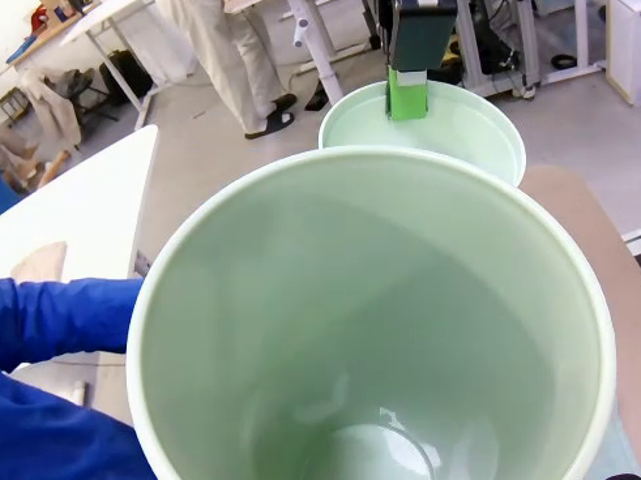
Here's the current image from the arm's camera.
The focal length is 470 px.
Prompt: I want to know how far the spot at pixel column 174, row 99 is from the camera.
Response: 318.6 cm or so.

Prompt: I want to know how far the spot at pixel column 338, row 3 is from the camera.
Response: 329.8 cm or so.

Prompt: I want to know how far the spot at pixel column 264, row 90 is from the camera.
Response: 236.6 cm or so.

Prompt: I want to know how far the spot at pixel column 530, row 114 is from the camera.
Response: 194.2 cm or so.

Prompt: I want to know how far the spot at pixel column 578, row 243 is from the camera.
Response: 49.3 cm or so.

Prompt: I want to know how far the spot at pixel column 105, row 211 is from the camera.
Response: 92.3 cm or so.

